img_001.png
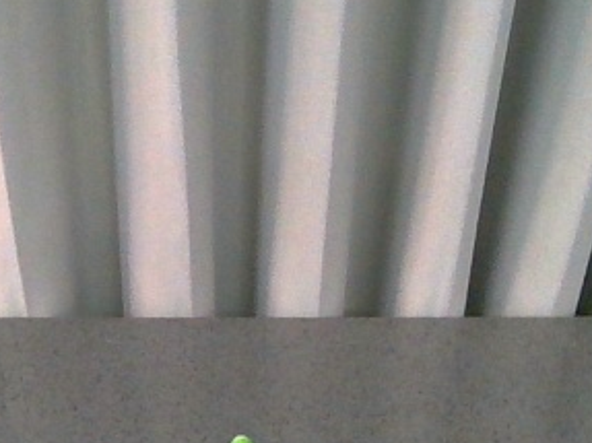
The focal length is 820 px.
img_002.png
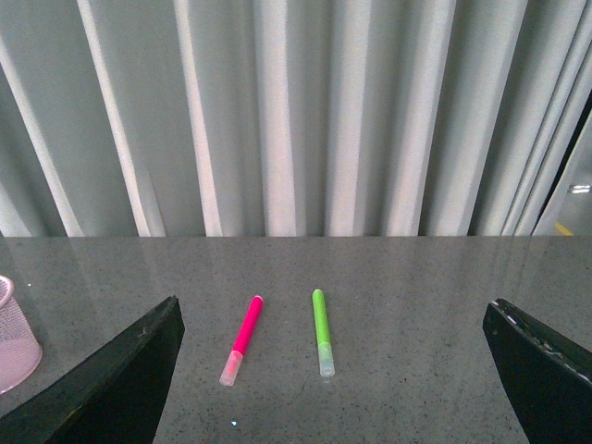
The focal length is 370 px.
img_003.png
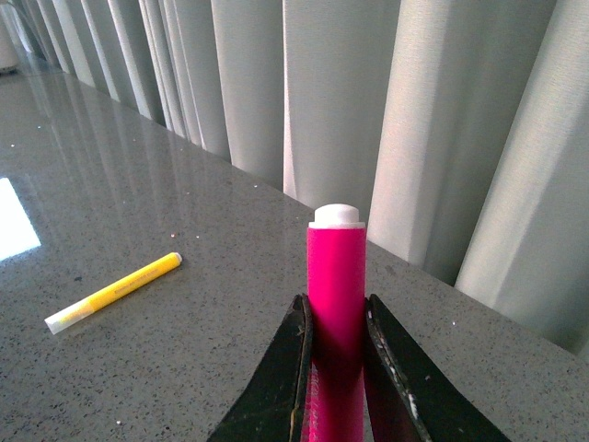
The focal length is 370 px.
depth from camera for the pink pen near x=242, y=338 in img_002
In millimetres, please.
434 millimeters
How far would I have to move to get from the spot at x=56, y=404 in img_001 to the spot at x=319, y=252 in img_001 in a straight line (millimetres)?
234 millimeters
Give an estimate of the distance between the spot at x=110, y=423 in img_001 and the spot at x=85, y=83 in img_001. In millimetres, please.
258 millimeters
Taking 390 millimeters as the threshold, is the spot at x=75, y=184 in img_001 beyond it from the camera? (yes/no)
yes
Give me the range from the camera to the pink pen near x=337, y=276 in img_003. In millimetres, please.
87 millimeters
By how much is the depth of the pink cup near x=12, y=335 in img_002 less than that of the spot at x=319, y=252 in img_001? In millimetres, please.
268 millimeters
